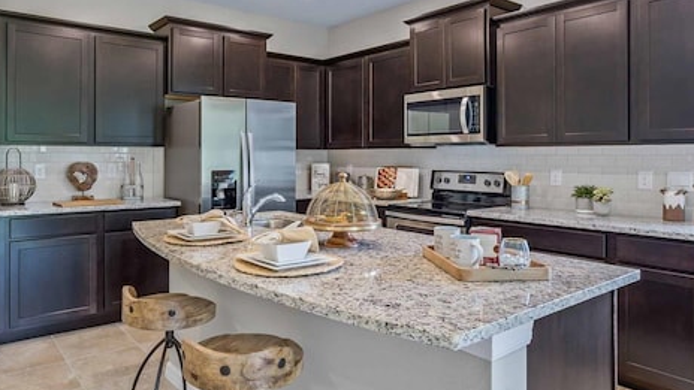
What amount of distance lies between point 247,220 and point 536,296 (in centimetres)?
150

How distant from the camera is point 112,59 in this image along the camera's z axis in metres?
3.91

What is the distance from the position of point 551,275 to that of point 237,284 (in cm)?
94

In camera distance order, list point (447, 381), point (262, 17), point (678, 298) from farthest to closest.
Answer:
point (262, 17) → point (678, 298) → point (447, 381)

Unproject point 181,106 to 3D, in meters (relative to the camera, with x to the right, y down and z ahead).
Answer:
(-1.33, -0.71, 4.07)

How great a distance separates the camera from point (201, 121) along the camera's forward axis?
12.6 feet

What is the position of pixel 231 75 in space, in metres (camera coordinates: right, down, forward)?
(-1.03, -1.06, 4.48)

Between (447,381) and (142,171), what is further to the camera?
(142,171)

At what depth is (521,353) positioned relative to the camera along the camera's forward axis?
136 cm

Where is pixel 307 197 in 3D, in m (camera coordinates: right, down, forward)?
(-0.41, 0.03, 5.24)

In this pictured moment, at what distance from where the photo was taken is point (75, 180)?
401 cm

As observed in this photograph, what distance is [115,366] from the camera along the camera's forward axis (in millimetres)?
3031

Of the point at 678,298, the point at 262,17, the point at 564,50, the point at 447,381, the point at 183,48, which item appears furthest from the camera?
the point at 262,17

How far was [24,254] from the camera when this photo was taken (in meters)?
3.32

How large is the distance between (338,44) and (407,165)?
166 cm

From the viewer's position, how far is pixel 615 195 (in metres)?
3.55

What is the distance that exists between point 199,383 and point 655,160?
310cm

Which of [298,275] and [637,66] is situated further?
[637,66]

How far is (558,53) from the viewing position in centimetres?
348

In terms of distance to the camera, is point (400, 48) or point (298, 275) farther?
point (400, 48)

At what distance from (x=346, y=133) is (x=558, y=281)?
150 inches

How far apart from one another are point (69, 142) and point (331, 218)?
2.68 metres

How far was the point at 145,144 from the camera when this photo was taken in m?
4.15
